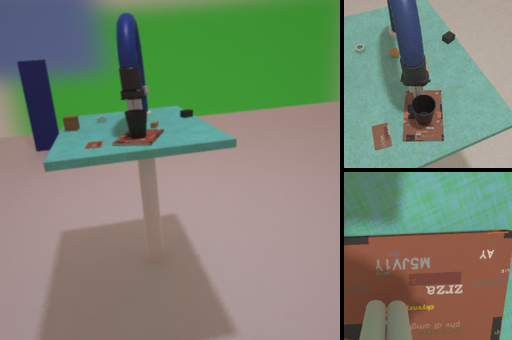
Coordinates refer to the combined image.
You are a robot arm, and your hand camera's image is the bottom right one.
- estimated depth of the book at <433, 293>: 140 mm
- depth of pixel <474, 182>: 139 mm
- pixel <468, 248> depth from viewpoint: 138 mm
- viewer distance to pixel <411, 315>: 140 mm
